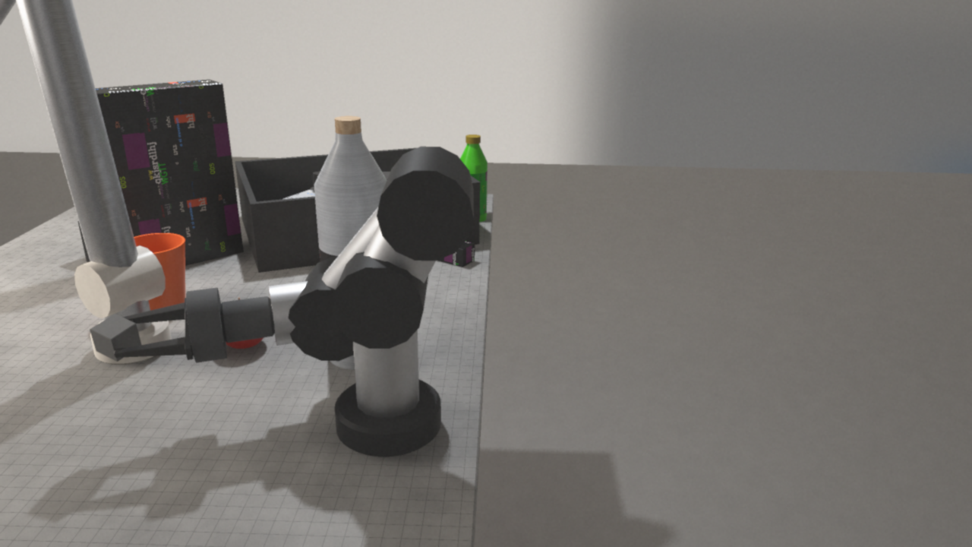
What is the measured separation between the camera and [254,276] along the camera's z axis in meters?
1.179

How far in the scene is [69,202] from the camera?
4594 millimetres

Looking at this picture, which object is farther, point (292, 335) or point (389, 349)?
point (292, 335)

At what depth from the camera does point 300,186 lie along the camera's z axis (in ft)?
4.793

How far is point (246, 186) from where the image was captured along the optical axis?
1.242 meters

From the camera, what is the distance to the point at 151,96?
3.610 ft

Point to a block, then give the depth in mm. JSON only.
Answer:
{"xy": [115, 336], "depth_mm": 726}

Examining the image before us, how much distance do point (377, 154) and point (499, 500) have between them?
43.38 inches

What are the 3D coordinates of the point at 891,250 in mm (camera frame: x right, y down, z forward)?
(2297, -131, 4029)

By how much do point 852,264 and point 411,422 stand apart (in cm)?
370.4

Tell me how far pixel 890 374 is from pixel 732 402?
2.331ft

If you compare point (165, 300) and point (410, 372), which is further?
point (165, 300)

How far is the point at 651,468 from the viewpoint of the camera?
220.9cm

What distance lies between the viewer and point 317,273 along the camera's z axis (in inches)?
31.83

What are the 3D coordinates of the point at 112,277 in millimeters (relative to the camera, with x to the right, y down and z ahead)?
(-457, 5, 872)

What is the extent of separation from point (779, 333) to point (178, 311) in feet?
9.160

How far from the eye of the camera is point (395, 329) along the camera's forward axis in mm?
696

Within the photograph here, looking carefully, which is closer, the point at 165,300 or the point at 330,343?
the point at 330,343
